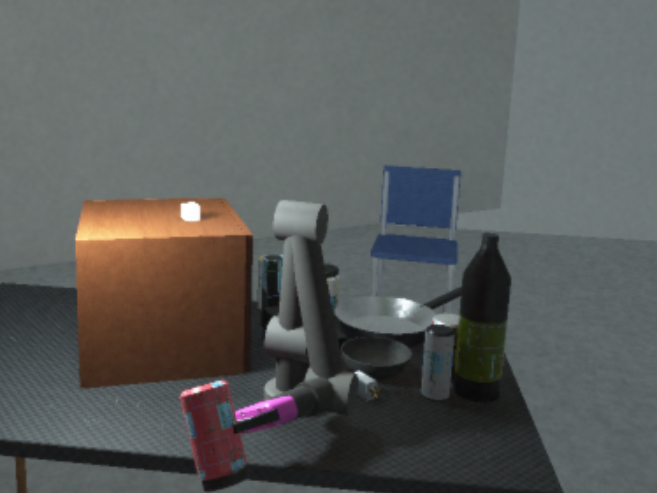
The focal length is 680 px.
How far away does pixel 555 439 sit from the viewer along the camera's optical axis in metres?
2.703

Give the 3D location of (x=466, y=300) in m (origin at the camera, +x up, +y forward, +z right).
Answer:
(-0.101, 1.268, 0.253)

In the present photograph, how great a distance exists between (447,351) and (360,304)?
0.447m

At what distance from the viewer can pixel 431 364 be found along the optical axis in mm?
1272

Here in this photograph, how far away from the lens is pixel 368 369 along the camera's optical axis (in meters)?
1.320

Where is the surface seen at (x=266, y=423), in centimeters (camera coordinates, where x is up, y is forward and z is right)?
(-24.6, 95.8, -8.7)

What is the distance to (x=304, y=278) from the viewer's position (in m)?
1.157

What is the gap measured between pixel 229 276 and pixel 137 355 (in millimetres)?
224

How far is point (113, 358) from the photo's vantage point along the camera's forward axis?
4.162 ft

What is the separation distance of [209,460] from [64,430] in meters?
0.352

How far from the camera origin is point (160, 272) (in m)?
1.252

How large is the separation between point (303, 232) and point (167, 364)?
1.280ft

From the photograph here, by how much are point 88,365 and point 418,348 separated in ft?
2.275

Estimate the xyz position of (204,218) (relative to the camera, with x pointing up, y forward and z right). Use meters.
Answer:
(0.057, 1.399, -0.257)

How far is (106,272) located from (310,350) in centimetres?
39.7

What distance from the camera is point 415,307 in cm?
167.0

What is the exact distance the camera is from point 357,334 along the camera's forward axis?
1514 millimetres

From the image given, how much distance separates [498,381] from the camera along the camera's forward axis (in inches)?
51.11
